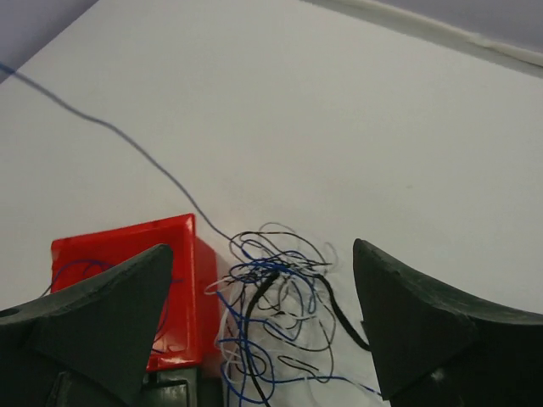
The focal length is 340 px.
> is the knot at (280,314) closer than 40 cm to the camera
Yes.
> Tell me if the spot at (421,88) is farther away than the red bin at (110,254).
Yes.
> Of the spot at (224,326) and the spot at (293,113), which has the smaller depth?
The spot at (224,326).
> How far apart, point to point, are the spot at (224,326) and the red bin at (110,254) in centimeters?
Approximately 13 cm.
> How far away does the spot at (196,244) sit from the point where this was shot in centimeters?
Approximately 29 cm.
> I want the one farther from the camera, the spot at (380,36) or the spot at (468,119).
The spot at (380,36).
